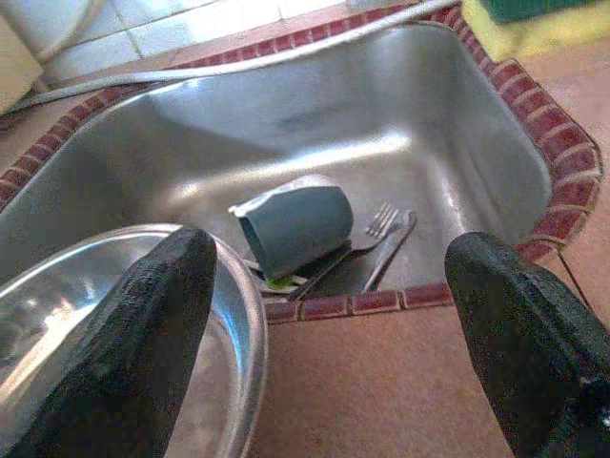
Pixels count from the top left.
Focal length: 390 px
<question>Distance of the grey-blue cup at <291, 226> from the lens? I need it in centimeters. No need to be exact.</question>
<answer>Approximately 32 centimeters.</answer>
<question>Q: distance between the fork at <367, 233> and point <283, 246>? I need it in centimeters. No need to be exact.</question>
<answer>approx 9 centimeters</answer>
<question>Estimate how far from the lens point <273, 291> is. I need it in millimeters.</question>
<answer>Roughly 354 millimeters.</answer>
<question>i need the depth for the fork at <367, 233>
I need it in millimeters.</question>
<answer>373 millimeters from the camera.</answer>
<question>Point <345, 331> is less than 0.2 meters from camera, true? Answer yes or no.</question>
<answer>yes</answer>
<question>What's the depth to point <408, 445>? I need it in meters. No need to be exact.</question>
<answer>It's about 0.11 meters away.</answer>
